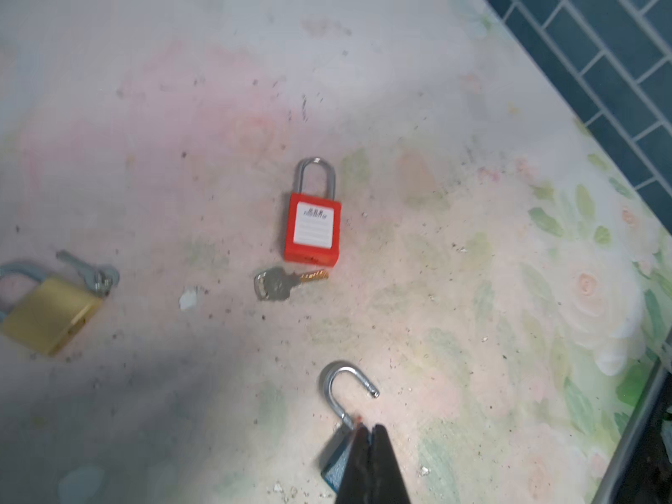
Prompt: Is a small rightward camera yaw a good way to centre the brass padlock seen at (50, 313)? Return JSON.
Response: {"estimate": "no"}

Prompt: Imagine showing someone this image flipped left-to-right; which object would they see farther right, the brass padlock seen at (50, 313) or the red padlock seen at (313, 216)? Return JSON.
Response: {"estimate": "the brass padlock"}

Prompt: Suppose wrapping paper unrolled sideways across the frame reached the dark blue padlock seen at (336, 457) first and the silver key seen at (101, 277) second. Which edge, left or right, did it start at? Return JSON.
Response: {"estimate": "right"}

Prompt: Sweeping a ruler's edge top-to-bottom across the picture, which object does it meet first, the brass padlock seen at (50, 313) or the red padlock seen at (313, 216)? Return JSON.
Response: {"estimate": "the red padlock"}

Prompt: If the hand sits mid-frame, which side of it, right or left, has less room to spare because of the silver key seen at (101, 277)? Return JSON.
Response: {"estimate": "left"}

